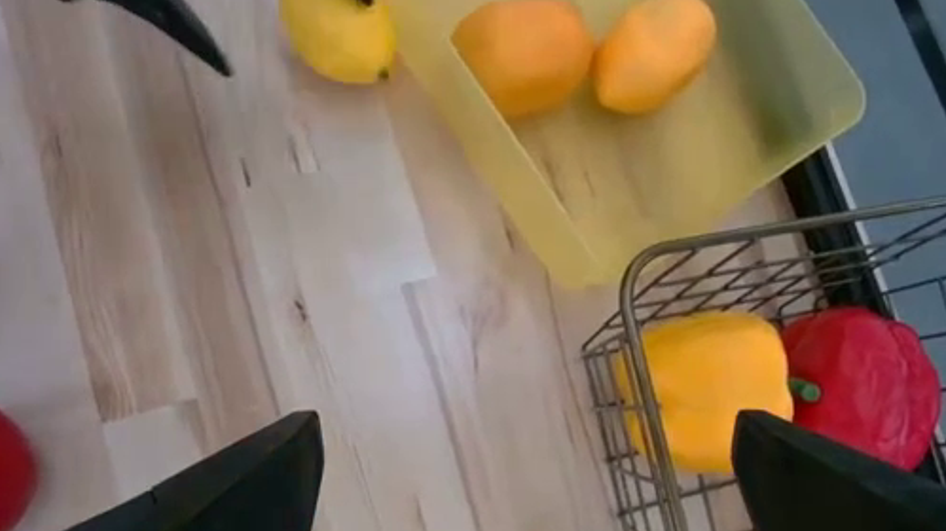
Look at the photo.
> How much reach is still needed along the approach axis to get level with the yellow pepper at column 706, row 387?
15.2 centimetres
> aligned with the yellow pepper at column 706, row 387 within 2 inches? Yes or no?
No
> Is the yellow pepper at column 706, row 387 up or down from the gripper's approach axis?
Down
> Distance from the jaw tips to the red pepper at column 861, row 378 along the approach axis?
16.8 centimetres
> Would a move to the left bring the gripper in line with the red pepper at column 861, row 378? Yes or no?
No
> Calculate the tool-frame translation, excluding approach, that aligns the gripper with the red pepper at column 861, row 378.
17.2 centimetres right, 6.4 centimetres down
